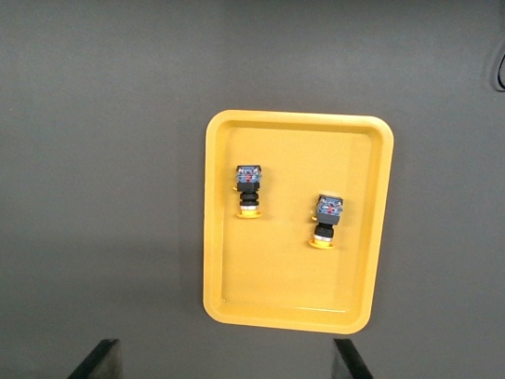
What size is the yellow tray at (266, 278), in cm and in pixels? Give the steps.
Physical span ≈ 32.9 cm
Edges: (290, 327), (301, 114)
Span in pixels = √((301 - 290)² + (327 - 114)²) = 213 px
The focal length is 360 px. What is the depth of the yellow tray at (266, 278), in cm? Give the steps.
Depth = focal length · physical span / span in pixels = 360 · 32.9 / 213 = 55.6 cm
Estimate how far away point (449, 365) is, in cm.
59.0
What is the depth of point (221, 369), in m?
0.639
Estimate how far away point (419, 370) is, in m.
0.598
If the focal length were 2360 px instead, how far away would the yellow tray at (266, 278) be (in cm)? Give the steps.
Depth = focal length · physical span / span in pixels = 2360 · 32.9 / 213 = 364.5 cm
